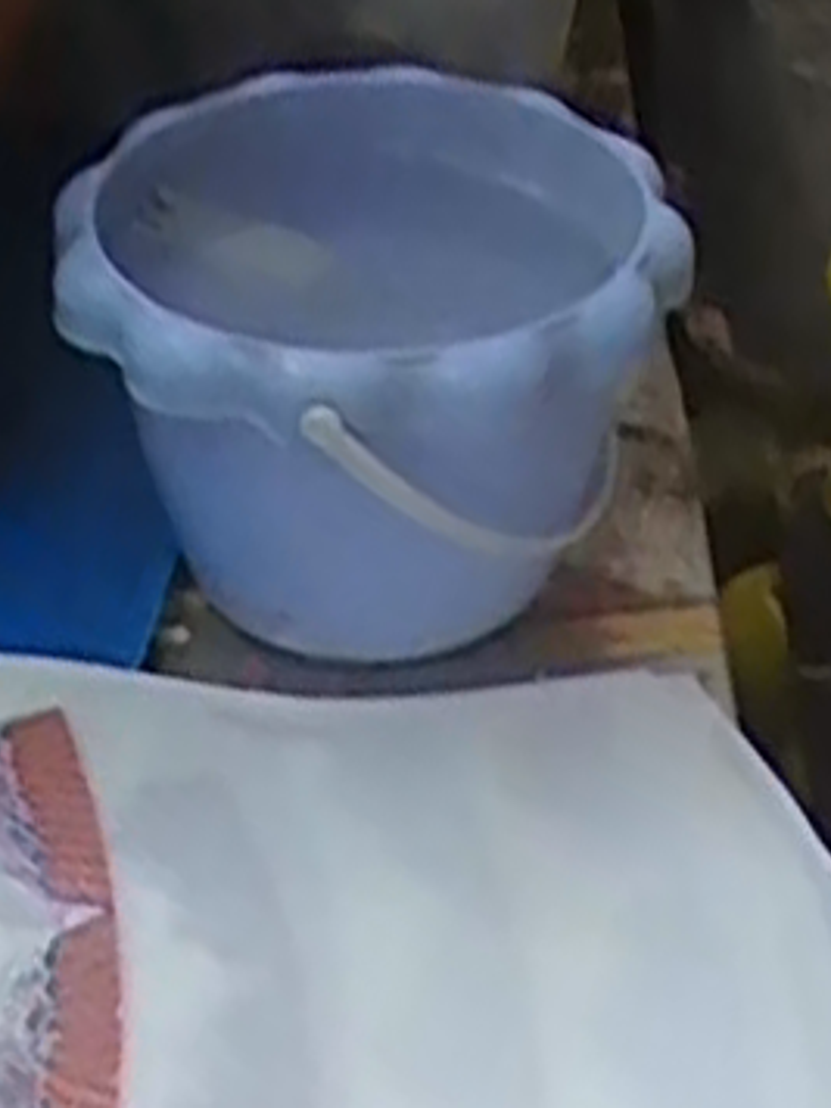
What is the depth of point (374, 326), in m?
0.480
